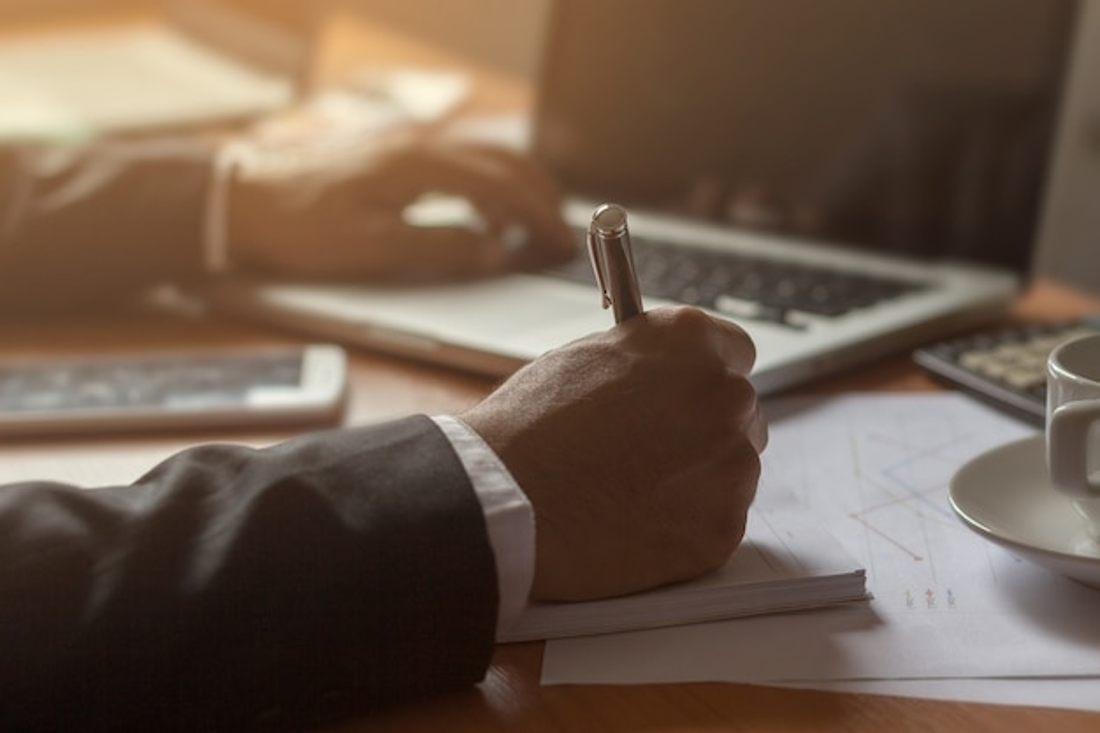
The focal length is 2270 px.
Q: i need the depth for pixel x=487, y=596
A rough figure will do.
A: 0.77 m
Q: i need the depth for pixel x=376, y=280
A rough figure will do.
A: 1.21 m
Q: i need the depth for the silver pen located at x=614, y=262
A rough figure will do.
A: 0.83 m
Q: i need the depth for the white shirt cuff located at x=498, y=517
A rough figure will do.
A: 0.78 m
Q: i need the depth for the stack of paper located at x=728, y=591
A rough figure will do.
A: 0.80 m
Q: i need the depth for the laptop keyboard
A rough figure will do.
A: 1.13 m
